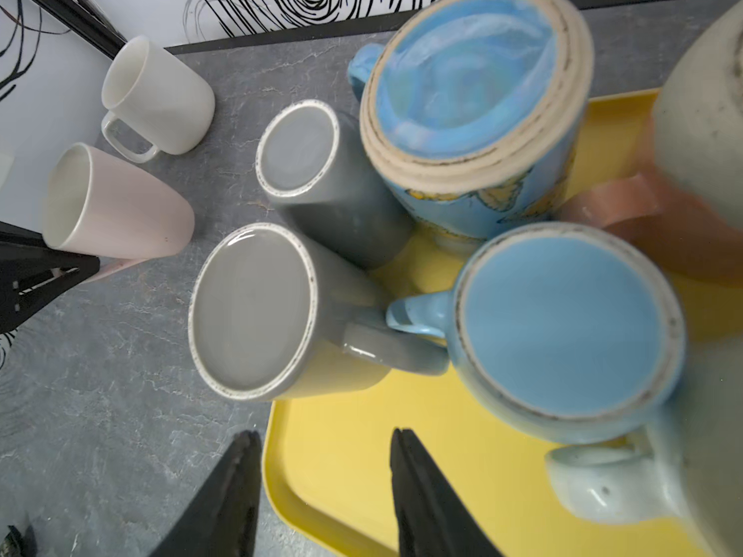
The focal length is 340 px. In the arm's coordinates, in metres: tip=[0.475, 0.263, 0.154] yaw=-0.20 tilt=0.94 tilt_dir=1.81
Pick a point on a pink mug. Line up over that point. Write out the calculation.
Pink mug: pixel (127, 211)
Going straight down, the gripper lands at: (431, 412)
Gap right in the picture ≈ -0.211 m
Gap up in the picture ≈ 0.143 m
Picture right, in the arm's axes = (cos(yaw), sin(yaw)) = (cos(-0.20), sin(-0.20)) = (0.980, -0.199)
Picture up, in the arm's axes = (-sin(yaw), cos(yaw)) = (0.199, 0.980)
Move = gap right × picture right + gap up × picture up = -0.211 × (0.980, -0.199) + 0.143 × (0.199, 0.980) = (-0.178, 0.182) m
New position = tip + move = (0.475, 0.263) + (-0.178, 0.182) = (0.297, 0.445) m
Distance to move = √((-0.178)² + 0.182²) = 0.255 m
Lined up already (within 0.02 m)? 0.255 ≥ 0.02, so no
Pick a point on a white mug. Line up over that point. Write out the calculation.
White mug: pixel (162, 99)
Going straight down, the gripper lands at: (431, 412)
Gap right in the picture ≈ -0.229 m
Gap up in the picture ≈ 0.278 m
Picture right, in the arm's axes = (cos(yaw), sin(yaw)) = (cos(-0.20), sin(-0.20)) = (0.980, -0.199)
Picture up, in the arm's axes = (-sin(yaw), cos(yaw)) = (0.199, 0.980)
Move = gap right × picture right + gap up × picture up = -0.229 × (0.980, -0.199) + 0.278 × (0.199, 0.980) = (-0.169, 0.318) m
New position = tip + move = (0.475, 0.263) + (-0.169, 0.318) = (0.306, 0.581) m
Distance to move = √((-0.169)² + 0.318²) = 0.360 m
Lined up already (within 0.02 m)? 0.360 ≥ 0.02, so no
